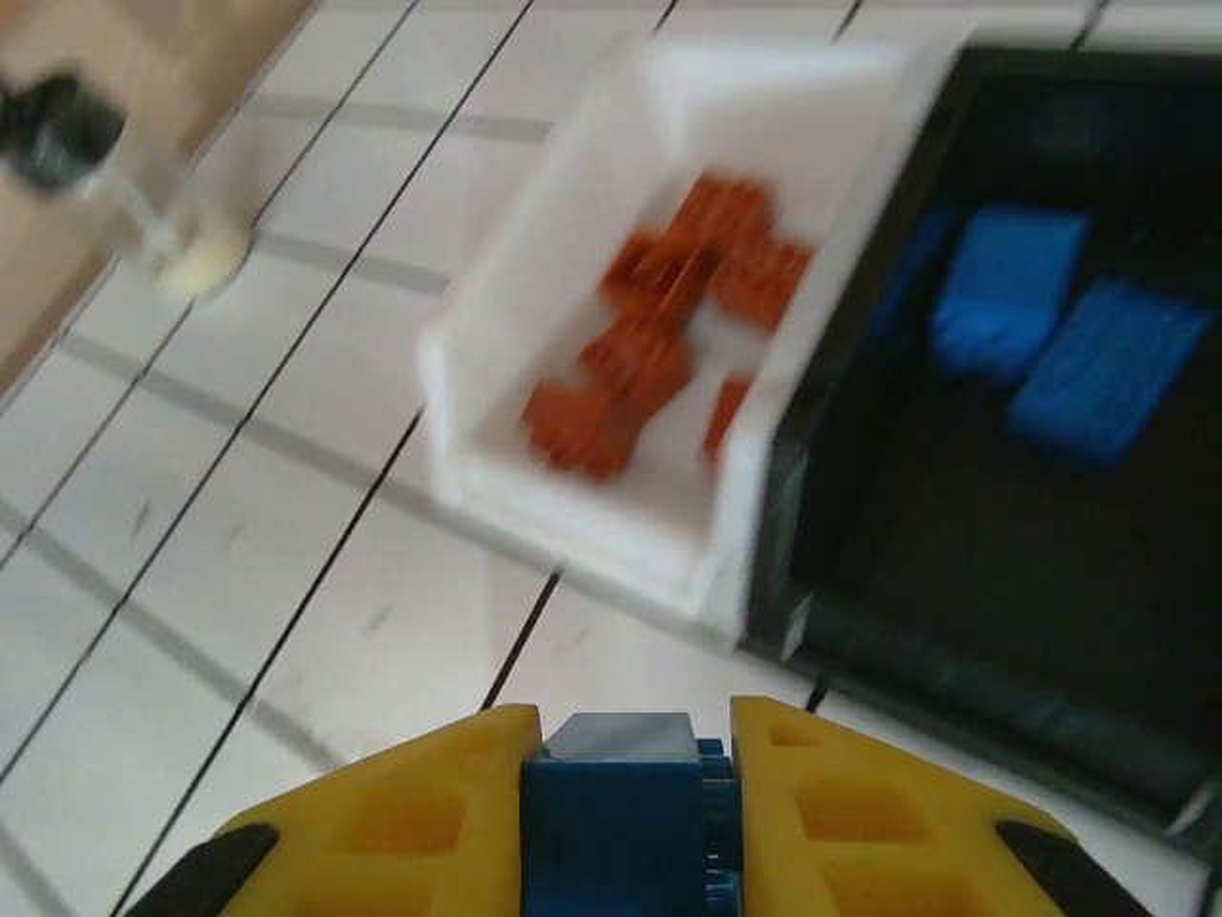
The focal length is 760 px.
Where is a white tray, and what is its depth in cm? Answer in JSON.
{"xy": [791, 113], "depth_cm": 25.8}
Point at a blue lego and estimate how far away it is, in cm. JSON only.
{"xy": [999, 306], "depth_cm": 22.3}
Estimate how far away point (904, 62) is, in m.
0.221
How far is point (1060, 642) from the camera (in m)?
0.208
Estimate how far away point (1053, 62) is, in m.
0.202
